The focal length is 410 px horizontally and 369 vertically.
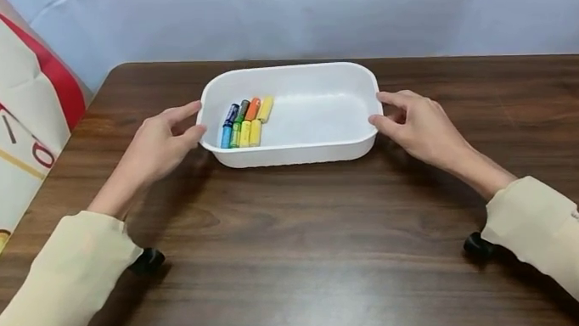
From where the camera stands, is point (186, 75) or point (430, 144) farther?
point (186, 75)

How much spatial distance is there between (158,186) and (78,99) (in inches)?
9.61

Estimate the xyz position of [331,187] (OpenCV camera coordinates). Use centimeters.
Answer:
(5.7, 3.6, 54.4)

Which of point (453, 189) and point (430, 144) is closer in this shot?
point (430, 144)

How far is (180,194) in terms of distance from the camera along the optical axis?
0.57 metres

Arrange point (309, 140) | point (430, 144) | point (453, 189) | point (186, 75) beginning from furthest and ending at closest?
1. point (186, 75)
2. point (309, 140)
3. point (453, 189)
4. point (430, 144)

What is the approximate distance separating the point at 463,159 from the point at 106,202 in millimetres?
376

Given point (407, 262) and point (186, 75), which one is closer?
point (407, 262)

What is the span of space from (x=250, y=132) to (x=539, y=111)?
1.398 ft

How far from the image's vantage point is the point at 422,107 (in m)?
0.45

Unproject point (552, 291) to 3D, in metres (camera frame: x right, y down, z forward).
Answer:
(0.279, 0.151, 0.423)

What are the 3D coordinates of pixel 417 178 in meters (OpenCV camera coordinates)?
(0.170, 0.024, 0.530)

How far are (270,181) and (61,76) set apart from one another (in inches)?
14.45

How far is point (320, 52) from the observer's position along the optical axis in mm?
672

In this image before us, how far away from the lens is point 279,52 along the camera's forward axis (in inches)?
26.72

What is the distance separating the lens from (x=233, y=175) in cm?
57.9

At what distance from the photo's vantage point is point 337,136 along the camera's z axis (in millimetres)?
583

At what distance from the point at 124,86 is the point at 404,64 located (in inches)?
19.33

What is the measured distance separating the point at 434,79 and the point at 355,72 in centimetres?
13.6

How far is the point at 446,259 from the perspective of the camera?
461mm

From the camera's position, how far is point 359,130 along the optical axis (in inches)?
22.65

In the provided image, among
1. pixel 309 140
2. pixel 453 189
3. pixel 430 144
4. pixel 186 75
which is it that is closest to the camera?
pixel 430 144

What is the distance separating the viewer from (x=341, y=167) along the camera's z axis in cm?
56.1
